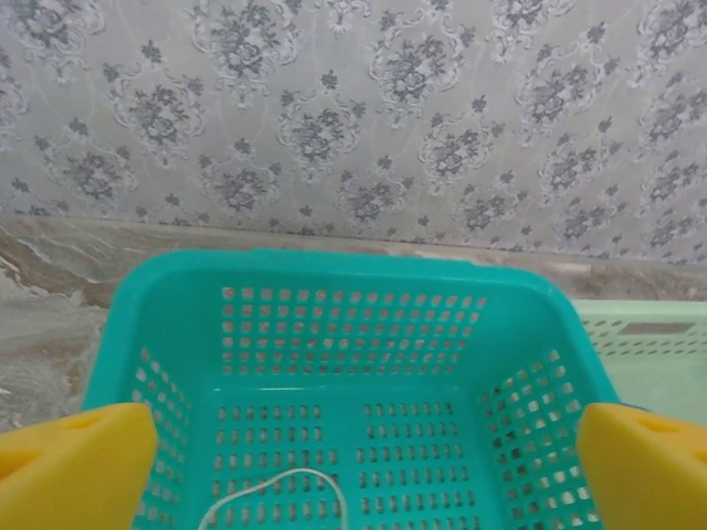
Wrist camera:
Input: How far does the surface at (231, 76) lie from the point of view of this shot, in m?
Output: About 0.294 m.
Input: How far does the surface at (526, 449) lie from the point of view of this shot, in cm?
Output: Estimated at 27.1 cm.
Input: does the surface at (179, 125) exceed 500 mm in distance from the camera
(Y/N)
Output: N
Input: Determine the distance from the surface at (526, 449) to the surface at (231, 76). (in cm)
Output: That's roughly 31.3 cm.
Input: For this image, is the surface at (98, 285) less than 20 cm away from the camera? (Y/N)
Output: N
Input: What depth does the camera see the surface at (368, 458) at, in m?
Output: That's 0.285 m.
